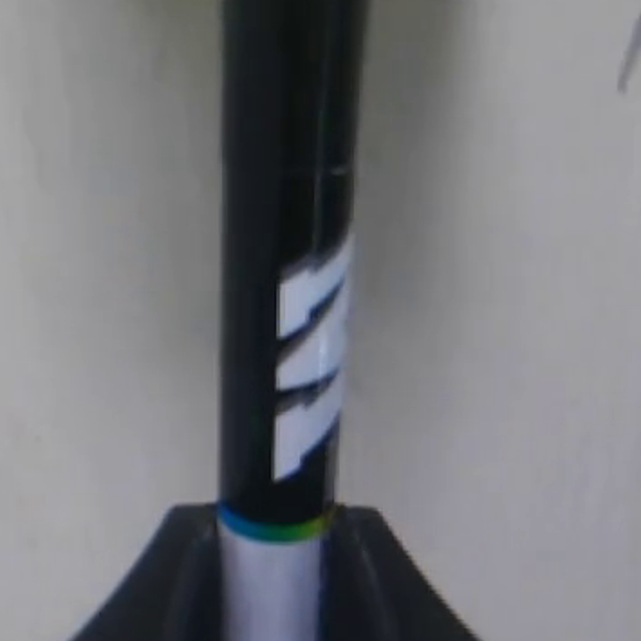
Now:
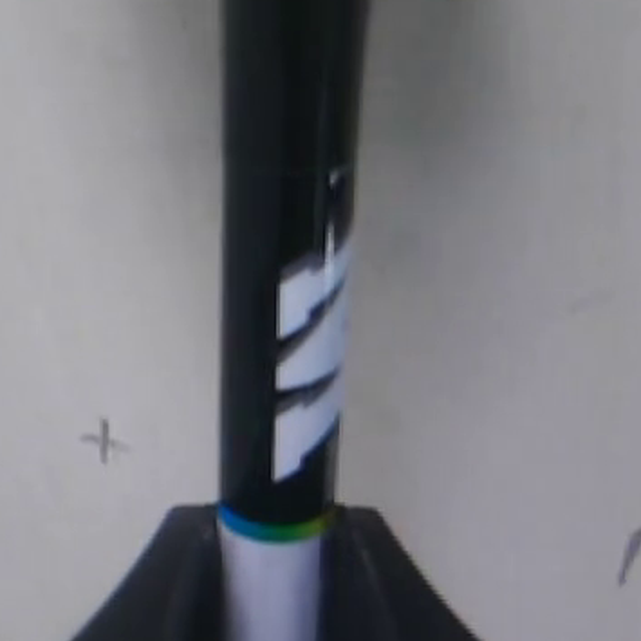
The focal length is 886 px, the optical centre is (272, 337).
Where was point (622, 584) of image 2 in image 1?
[616, 83]
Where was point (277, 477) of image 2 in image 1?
moved
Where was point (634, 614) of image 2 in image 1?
[625, 134]
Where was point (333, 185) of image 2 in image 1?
moved
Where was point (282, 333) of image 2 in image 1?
moved
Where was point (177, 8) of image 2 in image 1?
out of view
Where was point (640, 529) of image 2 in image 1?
out of view
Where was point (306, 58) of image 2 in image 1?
moved
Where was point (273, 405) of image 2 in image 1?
moved
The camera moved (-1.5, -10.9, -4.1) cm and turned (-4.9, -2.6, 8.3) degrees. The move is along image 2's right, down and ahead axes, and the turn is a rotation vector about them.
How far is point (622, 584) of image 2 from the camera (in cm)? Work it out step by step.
Match in image 1: (616, 83)
Lens distortion: small
Corrected for the turn = (616, 83) rotated by (4.9, 2.6, -8.3) degrees = (627, -60)
Shift in y = -60 − 584 = -644 px
Pixels from centre = -60 − 337 = -397 px
Depth = (focal length × move down − pixels from centre × move ahead) ÷ shift = (886 × (-10.9) − (-397) × (-4.1)) ÷ (-644) = (-9657.4 − 1627.7) ÷ (-644) = -11285.1 ÷ (-644) = 17.5 cm
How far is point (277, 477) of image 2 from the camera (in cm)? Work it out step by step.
Match in image 1: it moved, so can't triangulate
Depth ≈ 9.9 cm
